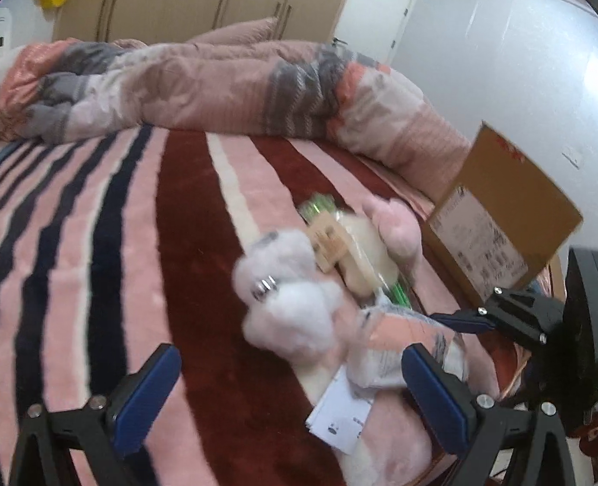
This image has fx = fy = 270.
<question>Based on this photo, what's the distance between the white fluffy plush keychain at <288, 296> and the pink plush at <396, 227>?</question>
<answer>Somewhere around 12.6cm.</answer>
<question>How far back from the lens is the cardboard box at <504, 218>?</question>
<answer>The camera is 22.5cm from the cardboard box at <504, 218>.</answer>
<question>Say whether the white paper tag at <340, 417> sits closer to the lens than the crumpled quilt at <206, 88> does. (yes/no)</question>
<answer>yes</answer>
